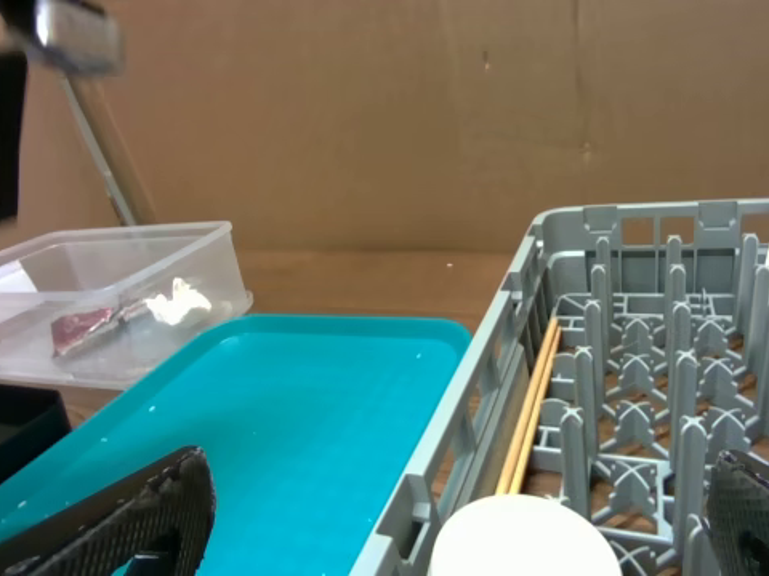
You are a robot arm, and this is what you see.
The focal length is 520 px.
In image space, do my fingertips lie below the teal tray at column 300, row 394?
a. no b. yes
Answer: b.
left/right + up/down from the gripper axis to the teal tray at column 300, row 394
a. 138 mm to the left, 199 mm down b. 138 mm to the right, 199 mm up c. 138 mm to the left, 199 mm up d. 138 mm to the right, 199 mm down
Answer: a.
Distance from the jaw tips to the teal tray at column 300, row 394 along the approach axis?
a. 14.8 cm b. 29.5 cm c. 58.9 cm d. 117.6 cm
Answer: b.
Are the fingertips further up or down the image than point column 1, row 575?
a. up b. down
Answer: a.
